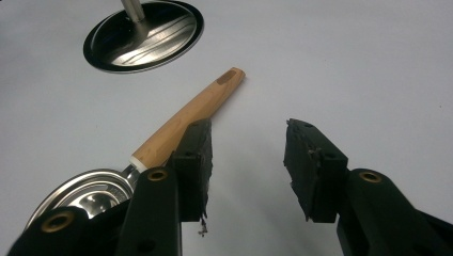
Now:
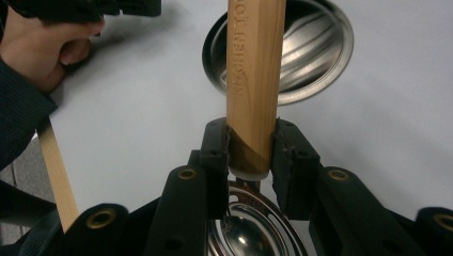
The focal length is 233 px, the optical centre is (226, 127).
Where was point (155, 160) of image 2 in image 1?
[24, 129]
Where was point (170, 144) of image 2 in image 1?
[42, 114]
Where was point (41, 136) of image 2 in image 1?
out of view
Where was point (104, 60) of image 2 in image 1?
out of view
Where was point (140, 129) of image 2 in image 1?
[12, 108]
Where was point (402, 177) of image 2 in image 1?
[233, 100]
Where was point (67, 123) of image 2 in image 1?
out of view
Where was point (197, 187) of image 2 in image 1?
on the gripper
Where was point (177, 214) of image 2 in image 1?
on the gripper
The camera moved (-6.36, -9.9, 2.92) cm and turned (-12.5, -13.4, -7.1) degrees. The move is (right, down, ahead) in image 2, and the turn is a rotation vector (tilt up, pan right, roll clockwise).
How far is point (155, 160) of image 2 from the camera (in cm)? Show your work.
In image 1: (24, 129)
Lens distortion: small
Without the rotation = (24, 129) rotated by (12.5, 13.4, 7.1) degrees = (104, 62)
Shift in y = 62 - 160 = -98 px
Pixels from centre = 62 - 127 = -65 px
Depth = (focal length * move down - pixels from centre * move ahead) / shift = (233 * (-9.9) - (-65) * 2.92) / (-98) = (-2306.7 - (-189.8)) / (-98) = -2116.9 / (-98) = 21.6 cm
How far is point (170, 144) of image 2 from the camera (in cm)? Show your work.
In image 1: (42, 114)
Lens distortion: small
Without the rotation = (42, 114) rotated by (12.5, 13.4, 7.1) degrees = (118, 49)
Shift in y = 49 - 144 = -95 px
Pixels from centre = 49 - 127 = -78 px
Depth = (focal length * move down - pixels from centre * move ahead) / shift = (233 * (-9.9) - (-78) * 2.92) / (-95) = (-2306.7 - (-227.76)) / (-95) = -2078.94 / (-95) = 21.9 cm
